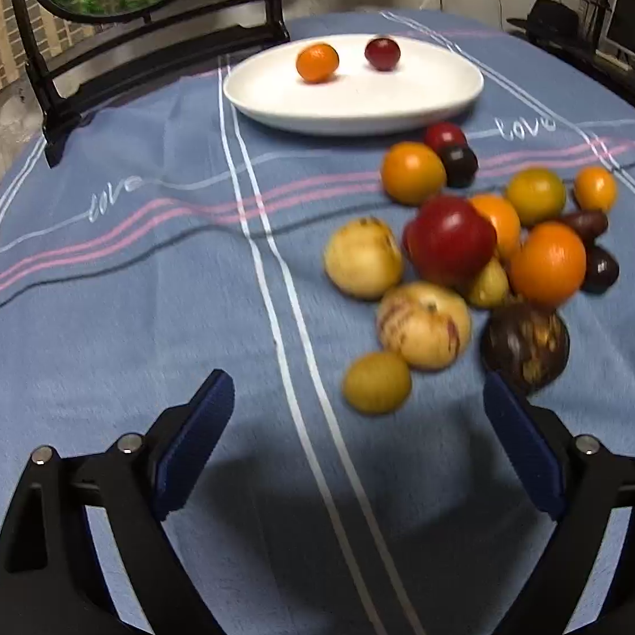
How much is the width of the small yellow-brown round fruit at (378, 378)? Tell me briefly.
Maybe 2.7 cm.
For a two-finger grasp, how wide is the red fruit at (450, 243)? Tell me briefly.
Best guess: 3.6 cm.
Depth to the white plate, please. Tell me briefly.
Around 32.3 cm.
